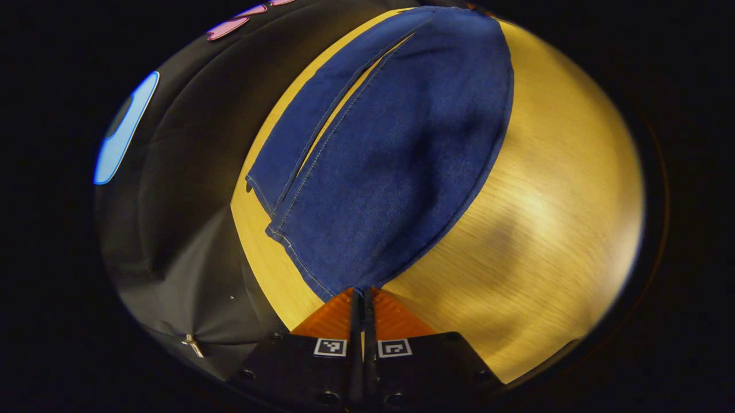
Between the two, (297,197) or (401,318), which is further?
(297,197)

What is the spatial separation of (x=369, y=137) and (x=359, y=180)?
5.0cm

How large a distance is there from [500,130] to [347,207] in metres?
0.15

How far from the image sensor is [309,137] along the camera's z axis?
223 mm

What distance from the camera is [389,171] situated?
15.2 cm

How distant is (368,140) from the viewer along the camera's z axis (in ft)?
0.54

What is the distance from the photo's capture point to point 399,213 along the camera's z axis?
0.14 metres

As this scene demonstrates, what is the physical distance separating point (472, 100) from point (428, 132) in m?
0.05

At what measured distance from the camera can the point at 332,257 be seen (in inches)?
6.73

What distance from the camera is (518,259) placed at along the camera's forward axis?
0.295 ft

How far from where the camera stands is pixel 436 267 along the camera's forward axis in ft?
0.41

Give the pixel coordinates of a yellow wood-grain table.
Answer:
[550, 218]

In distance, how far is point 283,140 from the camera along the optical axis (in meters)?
0.27

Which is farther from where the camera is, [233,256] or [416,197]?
[233,256]

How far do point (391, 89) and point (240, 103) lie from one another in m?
0.42

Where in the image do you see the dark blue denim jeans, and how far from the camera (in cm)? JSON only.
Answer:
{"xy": [390, 155], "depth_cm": 15.2}

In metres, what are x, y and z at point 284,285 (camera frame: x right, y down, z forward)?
(-0.125, 0.123, 0.227)

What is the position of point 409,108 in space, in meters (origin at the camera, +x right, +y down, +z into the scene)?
(0.035, -0.106, 0.144)

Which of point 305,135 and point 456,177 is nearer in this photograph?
point 456,177
